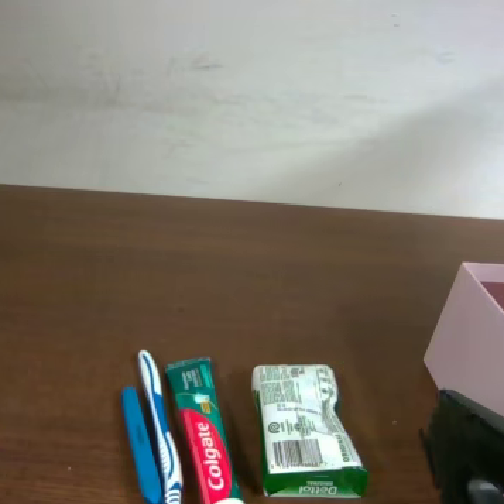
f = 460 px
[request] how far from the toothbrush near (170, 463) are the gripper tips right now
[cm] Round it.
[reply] 19 centimetres.
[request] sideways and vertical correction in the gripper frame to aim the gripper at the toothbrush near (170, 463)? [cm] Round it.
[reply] The alignment correction needed for the toothbrush near (170, 463) in gripper coordinates is 2 centimetres to the left and 15 centimetres down.
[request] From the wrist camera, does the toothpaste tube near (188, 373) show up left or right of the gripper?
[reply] Left for the toothpaste tube near (188, 373).
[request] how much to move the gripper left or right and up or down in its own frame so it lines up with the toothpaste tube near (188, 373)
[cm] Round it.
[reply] Shift 2 centimetres to the left and 15 centimetres down.
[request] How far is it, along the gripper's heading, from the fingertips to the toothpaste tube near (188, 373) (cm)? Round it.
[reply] I'd say 19 centimetres.
